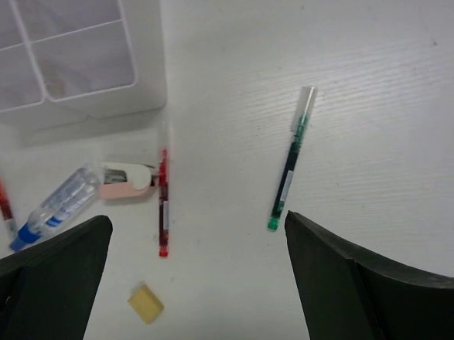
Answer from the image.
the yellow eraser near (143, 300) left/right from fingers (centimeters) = left: 6.2
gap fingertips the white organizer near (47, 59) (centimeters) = 23.8
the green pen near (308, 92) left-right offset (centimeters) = right: 10.4
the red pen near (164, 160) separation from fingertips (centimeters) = 18.3
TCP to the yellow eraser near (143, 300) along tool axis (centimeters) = 2.7
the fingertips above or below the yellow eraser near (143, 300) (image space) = above
